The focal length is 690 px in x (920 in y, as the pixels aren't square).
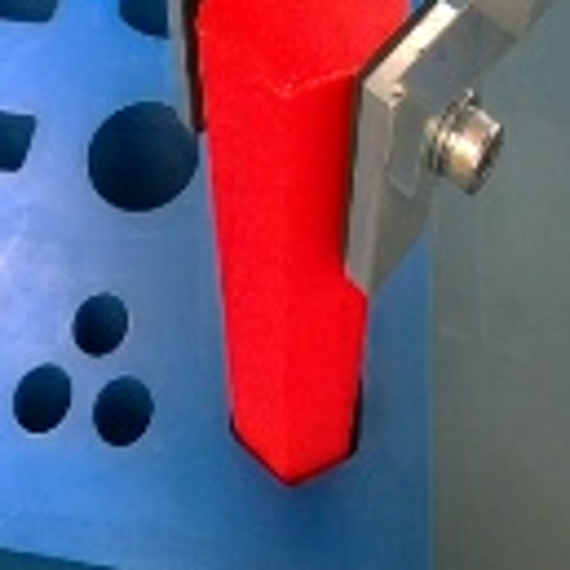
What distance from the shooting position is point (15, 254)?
23.7cm

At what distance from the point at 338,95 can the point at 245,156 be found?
21 mm

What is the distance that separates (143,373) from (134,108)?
92mm

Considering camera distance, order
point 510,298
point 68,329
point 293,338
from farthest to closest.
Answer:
point 510,298 > point 68,329 > point 293,338

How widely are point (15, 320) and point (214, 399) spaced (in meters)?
0.071

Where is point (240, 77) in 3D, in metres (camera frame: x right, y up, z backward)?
(-0.008, 0.027, -0.118)

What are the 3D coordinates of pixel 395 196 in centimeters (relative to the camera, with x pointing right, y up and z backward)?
(2.0, 1.2, -12.4)

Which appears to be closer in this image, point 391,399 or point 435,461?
point 391,399

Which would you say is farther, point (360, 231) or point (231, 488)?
point (231, 488)

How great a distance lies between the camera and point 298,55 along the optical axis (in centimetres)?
11.6

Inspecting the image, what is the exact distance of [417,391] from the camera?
0.221 metres

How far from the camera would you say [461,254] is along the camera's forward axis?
0.308 meters

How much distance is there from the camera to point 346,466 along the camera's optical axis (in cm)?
20.8

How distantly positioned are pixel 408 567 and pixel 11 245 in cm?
15.6

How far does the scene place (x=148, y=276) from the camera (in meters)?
0.235

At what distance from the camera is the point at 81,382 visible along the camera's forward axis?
0.217 m

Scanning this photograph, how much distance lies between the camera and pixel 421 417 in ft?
0.709

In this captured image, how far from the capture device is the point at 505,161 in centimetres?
33.3

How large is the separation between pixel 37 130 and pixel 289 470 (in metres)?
0.145

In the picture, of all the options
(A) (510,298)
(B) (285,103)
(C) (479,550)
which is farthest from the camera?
(A) (510,298)

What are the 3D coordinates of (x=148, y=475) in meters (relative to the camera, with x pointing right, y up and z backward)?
(-0.041, -0.043, -0.204)

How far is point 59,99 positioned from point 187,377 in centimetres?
11.0

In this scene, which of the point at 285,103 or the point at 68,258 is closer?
the point at 285,103
